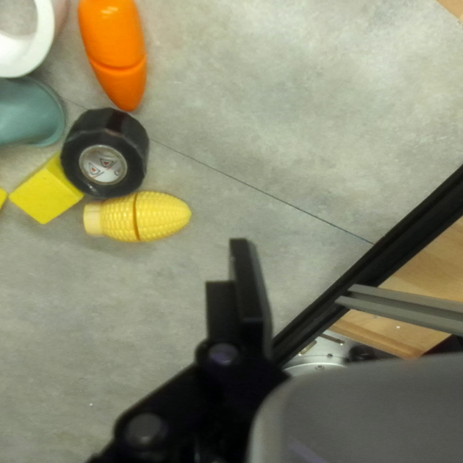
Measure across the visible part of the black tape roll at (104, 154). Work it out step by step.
Physical span ~ 5.4 cm
Edge pixels: (64, 142), (146, 164)
Apparent span = sqrt((146 - 64)**2 + (164 - 142)**2) = 85 px
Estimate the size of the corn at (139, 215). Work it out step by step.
Physical span ~ 7.9 cm
Edge pixels: (82, 218), (191, 214)
Apparent span = sqrt((191 - 82)**2 + (218 - 214)**2) = 109 px
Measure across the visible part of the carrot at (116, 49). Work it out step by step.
Physical span ~ 3.3 cm
Edge pixels: (86, 56), (144, 44)
Apparent span = sqrt((144 - 86)**2 + (56 - 44)**2) = 59 px
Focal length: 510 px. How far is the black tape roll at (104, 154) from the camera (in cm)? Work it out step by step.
Distance from the camera = focal length * physical span / apparent span = 510 * 5.4 / 85 = 32.4 cm
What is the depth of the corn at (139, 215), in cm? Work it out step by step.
Distance from the camera = focal length * physical span / apparent span = 510 * 7.9 / 109 = 37.0 cm
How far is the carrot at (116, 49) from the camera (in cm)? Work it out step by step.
Distance from the camera = focal length * physical span / apparent span = 510 * 3.3 / 59 = 28.5 cm
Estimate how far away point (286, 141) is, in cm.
35.3
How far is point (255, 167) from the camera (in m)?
0.369
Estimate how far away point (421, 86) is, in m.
0.322
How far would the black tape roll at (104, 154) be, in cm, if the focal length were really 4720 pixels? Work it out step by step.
Distance from the camera = focal length * physical span / apparent span = 4720 * 5.4 / 85 = 299.9 cm
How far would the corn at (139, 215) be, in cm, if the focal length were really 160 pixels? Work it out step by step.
Distance from the camera = focal length * physical span / apparent span = 160 * 7.9 / 109 = 11.6 cm
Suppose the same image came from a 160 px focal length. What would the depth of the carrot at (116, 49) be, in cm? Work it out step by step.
Distance from the camera = focal length * physical span / apparent span = 160 * 3.3 / 59 = 8.9 cm
